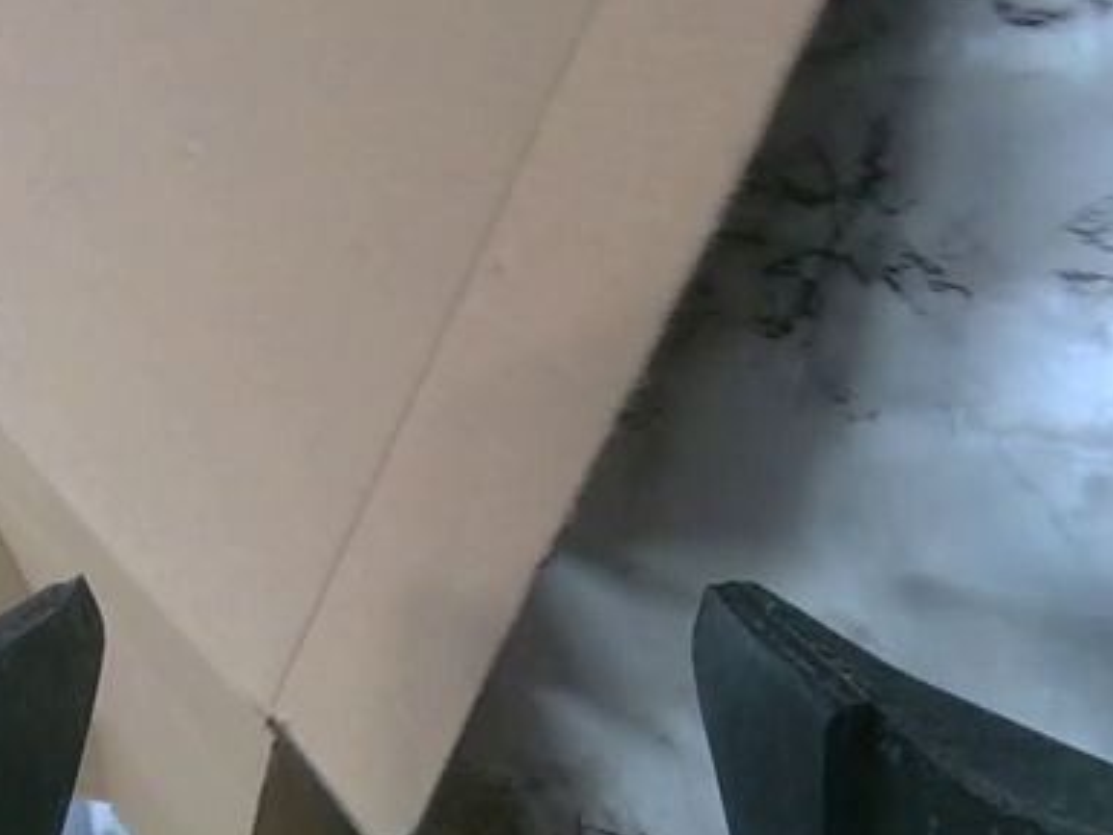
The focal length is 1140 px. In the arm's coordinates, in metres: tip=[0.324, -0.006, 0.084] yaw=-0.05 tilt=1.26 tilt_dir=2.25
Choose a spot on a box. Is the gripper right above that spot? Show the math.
Box: at (336, 307)
Where the gripper would land: (520, 584)
Gap right in the picture: about -0.044 m
Gap up in the picture: about 0.040 m
Picture right, in the arm's axes = (cos(yaw), sin(yaw)) = (cos(-0.05), sin(-0.05)) = (0.999, -0.050)
Picture up, in the arm's axes = (-sin(yaw), cos(yaw)) = (0.050, 0.999)
Move = gap right * picture right + gap up * picture up = -0.044 * (0.999, -0.050) + 0.040 * (0.050, 0.999) = (-0.042, 0.042) m
New position = tip + move = (0.324, -0.006) + (-0.042, 0.042) = (0.282, 0.036) m
Length of the move = sqrt((-0.042)^2 + 0.042^2) = 0.059 m
Lined up (within 0.02 m)? 0.059 >= 0.02, so no
